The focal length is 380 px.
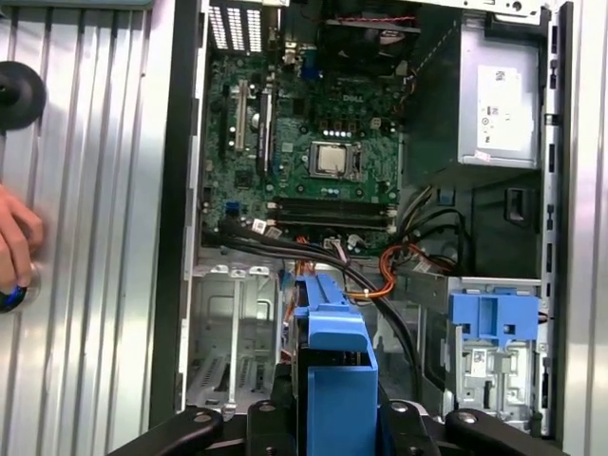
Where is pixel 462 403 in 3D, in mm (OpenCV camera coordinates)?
(142, 153, 335)

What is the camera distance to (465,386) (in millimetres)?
336

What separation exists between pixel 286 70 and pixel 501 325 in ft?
1.230

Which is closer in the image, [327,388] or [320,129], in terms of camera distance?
[327,388]

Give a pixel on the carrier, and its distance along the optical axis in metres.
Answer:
(332, 365), 0.117 metres

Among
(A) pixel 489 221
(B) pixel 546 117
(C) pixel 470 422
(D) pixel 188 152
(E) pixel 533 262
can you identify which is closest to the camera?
(C) pixel 470 422

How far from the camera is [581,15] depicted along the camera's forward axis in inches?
13.41

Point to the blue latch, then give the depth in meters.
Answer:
(494, 318), 0.333 meters

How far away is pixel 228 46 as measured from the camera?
1.467ft

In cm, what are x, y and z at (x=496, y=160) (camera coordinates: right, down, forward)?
(17.9, -6.8, 34.8)

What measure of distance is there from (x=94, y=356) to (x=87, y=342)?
19mm

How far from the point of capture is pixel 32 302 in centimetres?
45.3

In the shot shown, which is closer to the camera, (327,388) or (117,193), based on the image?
(327,388)

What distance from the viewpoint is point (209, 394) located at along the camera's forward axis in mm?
341

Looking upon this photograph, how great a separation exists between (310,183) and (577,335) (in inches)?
12.36

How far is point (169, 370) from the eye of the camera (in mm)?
299

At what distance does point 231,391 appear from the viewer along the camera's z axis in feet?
1.051

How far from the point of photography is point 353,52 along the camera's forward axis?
390mm

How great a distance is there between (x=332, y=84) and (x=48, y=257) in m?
0.415
